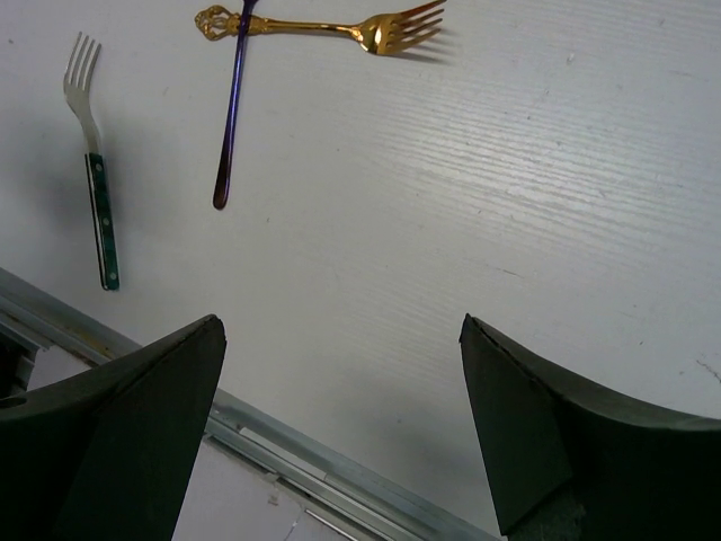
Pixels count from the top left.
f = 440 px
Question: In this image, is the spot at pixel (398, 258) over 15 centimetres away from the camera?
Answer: yes

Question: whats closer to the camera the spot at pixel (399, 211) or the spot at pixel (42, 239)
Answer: the spot at pixel (399, 211)

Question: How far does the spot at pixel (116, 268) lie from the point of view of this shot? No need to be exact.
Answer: 37 centimetres

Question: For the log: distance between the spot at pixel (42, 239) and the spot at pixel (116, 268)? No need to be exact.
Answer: 10 centimetres

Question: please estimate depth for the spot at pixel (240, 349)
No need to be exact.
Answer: 33 centimetres

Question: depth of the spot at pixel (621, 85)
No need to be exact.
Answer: 25 centimetres

